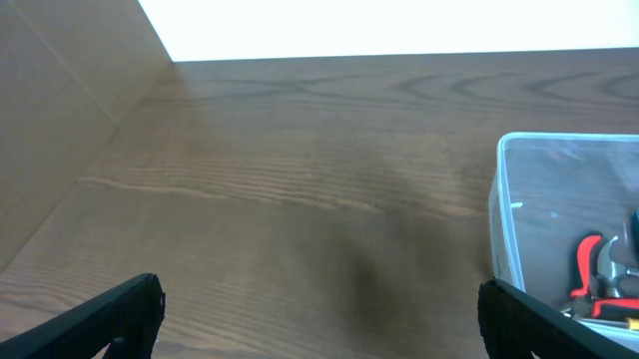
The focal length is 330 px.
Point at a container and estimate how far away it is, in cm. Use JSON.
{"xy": [564, 192], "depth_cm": 38.0}
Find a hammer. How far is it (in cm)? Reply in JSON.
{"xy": [611, 269], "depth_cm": 30.6}
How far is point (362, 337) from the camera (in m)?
0.323
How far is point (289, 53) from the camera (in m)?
0.662
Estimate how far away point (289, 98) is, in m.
0.583
